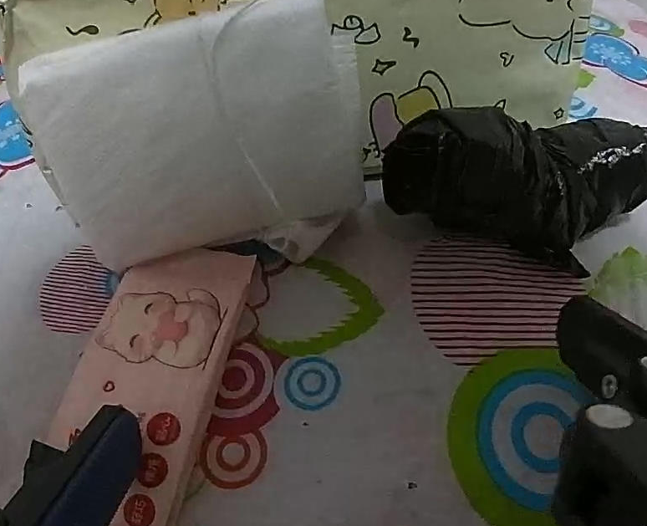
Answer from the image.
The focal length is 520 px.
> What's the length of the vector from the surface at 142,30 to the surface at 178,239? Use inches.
2.4 inches
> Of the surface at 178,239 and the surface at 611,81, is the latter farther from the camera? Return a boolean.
true
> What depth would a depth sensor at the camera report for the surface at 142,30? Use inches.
4.7 inches
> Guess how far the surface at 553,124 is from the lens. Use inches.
7.0 inches
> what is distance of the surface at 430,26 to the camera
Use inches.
5.6 inches
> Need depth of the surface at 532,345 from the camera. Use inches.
5.4 inches
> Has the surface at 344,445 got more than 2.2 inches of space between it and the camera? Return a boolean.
true
